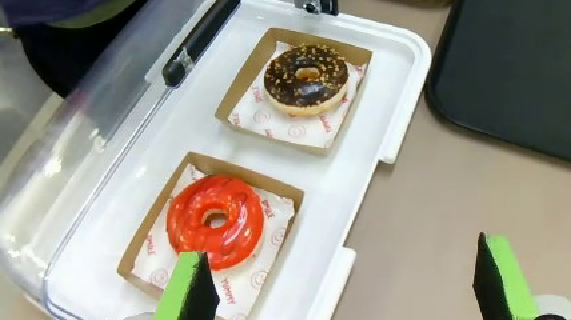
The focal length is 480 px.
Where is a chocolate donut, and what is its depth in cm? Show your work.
Position in the image: (304, 82)
Endpoints: (264, 80), (347, 80)
Apparent span = 347 - 264 = 83 px
Physical span ≈ 9.2 cm
Depth = focal length × physical span / apparent span = 480 × 9.2 / 83 = 53.2 cm
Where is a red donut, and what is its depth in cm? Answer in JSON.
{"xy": [219, 195], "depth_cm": 44.3}
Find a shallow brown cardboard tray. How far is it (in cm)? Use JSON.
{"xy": [355, 55], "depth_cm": 55.6}
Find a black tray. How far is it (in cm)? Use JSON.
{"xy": [534, 70], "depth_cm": 55.2}
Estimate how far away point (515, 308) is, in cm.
9.9
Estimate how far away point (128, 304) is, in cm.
41.5
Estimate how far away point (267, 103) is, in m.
0.54
